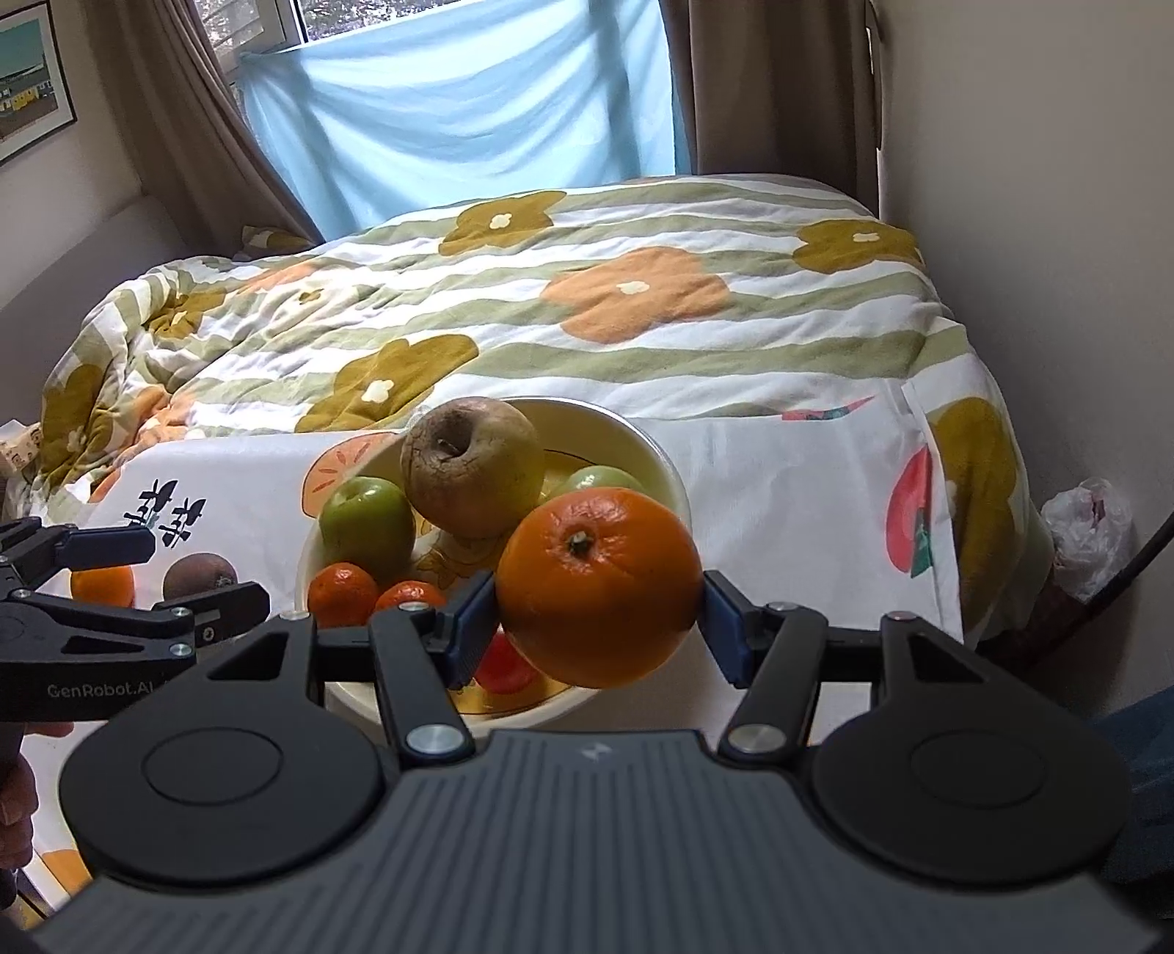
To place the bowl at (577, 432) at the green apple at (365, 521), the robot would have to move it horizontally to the left in the image.
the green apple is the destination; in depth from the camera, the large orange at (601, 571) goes farther
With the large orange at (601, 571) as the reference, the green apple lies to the left in the picture.
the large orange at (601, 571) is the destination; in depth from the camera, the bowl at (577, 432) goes closer
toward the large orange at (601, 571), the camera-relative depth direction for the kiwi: closer
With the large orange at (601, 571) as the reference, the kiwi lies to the left in the picture.
